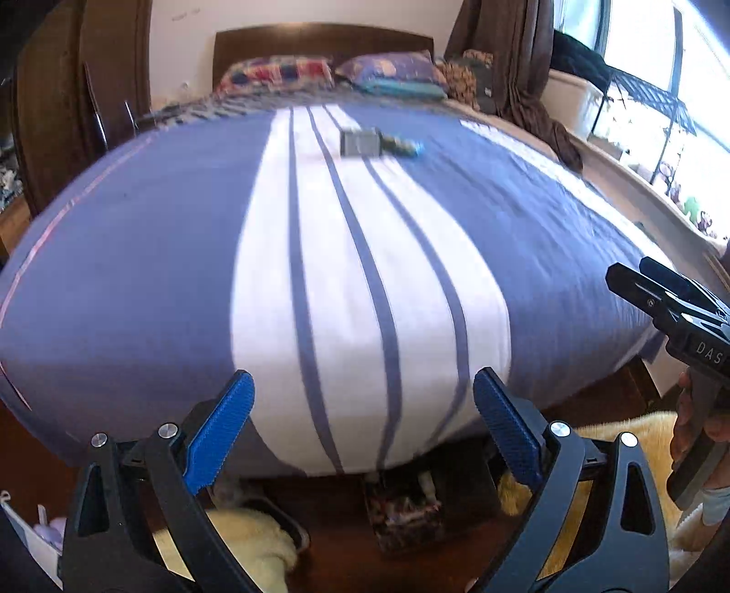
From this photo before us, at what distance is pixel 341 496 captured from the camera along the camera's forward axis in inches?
18.24

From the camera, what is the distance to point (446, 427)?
219 mm

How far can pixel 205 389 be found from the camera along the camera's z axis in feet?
0.501

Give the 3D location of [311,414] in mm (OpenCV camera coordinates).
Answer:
(-36, 79, 172)

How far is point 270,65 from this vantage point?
1.058 meters

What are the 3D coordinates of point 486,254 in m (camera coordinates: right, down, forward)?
(0.106, -0.036, 0.231)

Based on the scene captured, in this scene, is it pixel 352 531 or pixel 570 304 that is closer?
pixel 570 304

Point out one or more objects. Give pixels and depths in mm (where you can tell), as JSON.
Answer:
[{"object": "small grey box", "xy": [361, 143], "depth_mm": 366}, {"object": "crumpled blue-green wrapper", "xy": [404, 147], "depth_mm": 392}, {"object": "patterned box", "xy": [404, 511], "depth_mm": 440}, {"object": "yellow fluffy rug", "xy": [256, 543]}]

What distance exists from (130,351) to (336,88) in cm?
159.2

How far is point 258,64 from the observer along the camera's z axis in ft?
3.451

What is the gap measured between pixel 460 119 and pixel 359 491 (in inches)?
49.44

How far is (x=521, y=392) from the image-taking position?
0.705 feet

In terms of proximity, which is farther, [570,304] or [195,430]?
[570,304]

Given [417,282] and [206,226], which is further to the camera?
[206,226]

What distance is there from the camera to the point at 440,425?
8.46 inches

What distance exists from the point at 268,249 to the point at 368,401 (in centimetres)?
13.8

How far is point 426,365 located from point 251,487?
0.460 meters

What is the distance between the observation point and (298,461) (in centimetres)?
20.6
